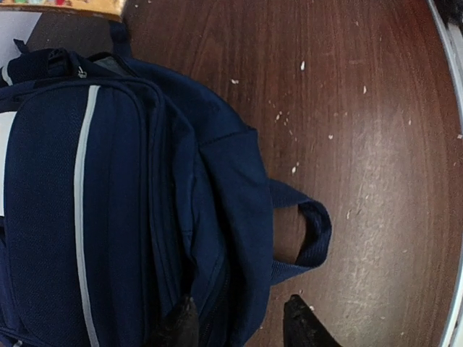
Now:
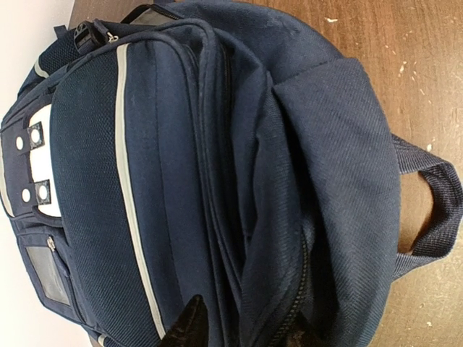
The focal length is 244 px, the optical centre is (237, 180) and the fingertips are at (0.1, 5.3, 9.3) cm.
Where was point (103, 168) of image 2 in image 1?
[58, 179]
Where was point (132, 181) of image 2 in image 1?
[84, 195]
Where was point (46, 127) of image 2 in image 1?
[6, 131]
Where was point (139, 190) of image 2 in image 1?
[89, 202]
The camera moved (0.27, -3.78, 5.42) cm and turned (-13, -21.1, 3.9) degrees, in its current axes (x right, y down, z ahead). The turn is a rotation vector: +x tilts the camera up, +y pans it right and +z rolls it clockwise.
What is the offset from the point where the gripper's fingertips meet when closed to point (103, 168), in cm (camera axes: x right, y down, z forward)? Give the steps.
Same point in image 1: (58, 179)
Lens distortion: too large to triangulate
Depth ≈ 14.6 cm
Right of the camera ≈ -8.9 cm
Down from the camera ≈ -0.8 cm
Offset = (right, down, depth) − fingertips = (-8.9, -0.8, 14.6) − (0.1, 5.3, 9.3) = (-9.0, -6.1, 5.3) cm
Would closing now pinch that exact spot? no
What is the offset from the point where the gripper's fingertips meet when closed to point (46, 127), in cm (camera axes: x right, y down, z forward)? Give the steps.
Same point in image 1: (6, 131)
Lens distortion: too large to triangulate
Depth ≈ 17.4 cm
Right of the camera ≈ -17.7 cm
Down from the camera ≈ -4.9 cm
Offset = (right, down, depth) − fingertips = (-17.7, -4.9, 17.4) − (0.1, 5.3, 9.3) = (-17.8, -10.2, 8.1) cm
Would closing now pinch that exact spot? no
